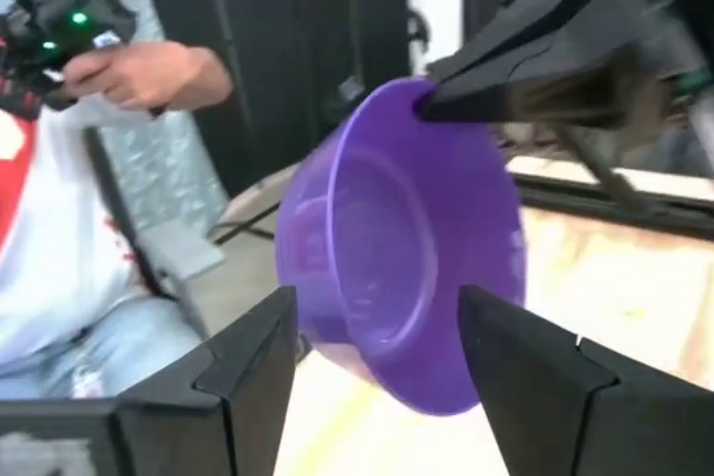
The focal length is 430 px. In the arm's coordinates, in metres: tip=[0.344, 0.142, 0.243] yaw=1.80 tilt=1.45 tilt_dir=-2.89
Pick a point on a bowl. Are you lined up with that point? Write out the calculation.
Bowl: pixel (409, 251)
Spot straight below the gripper: below the image
Offset right in the image ≈ 0.012 m
Offset up in the image ≈ 0.079 m
Image right, in the arm's axes = (cos(yaw), sin(yaw)) = (cos(1.80), sin(1.80)) = (-0.227, 0.974)
Image up, in the arm's axes = (-sin(yaw), cos(yaw)) = (-0.974, -0.227)
Move = offset right · image right + offset up · image up = 0.012 · (-0.227, 0.974) + 0.079 · (-0.974, -0.227) = (-0.080, -0.006) m
Target = tip + move = (0.344, 0.142) + (-0.080, -0.006) = (0.264, 0.136) m
Distance to move = √((-0.080)² + (-0.006)²) = 0.080 m
Lined up (within 0.02 m)? 0.080 ≥ 0.02, so no
